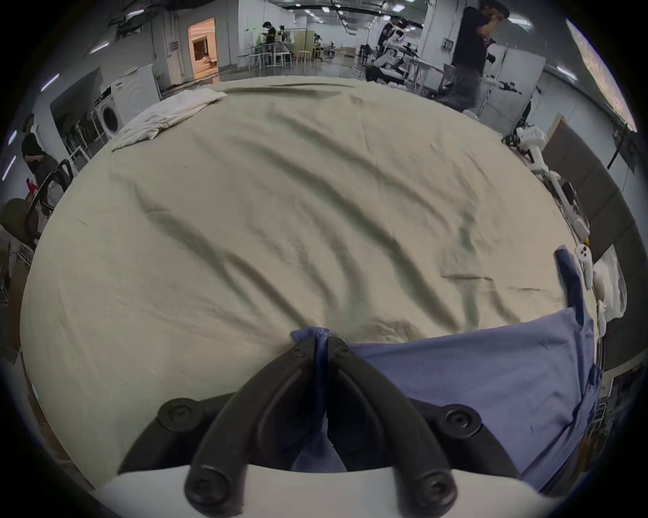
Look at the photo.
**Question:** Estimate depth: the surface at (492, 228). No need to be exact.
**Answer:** In camera coordinates, the surface at (492, 228) has a depth of 157 mm.

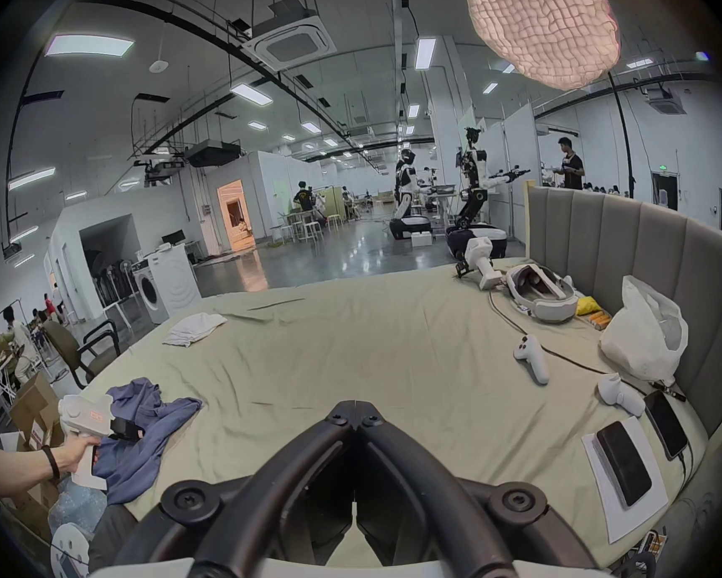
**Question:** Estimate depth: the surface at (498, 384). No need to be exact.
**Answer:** In camera coordinates, the surface at (498, 384) has a depth of 400 mm.

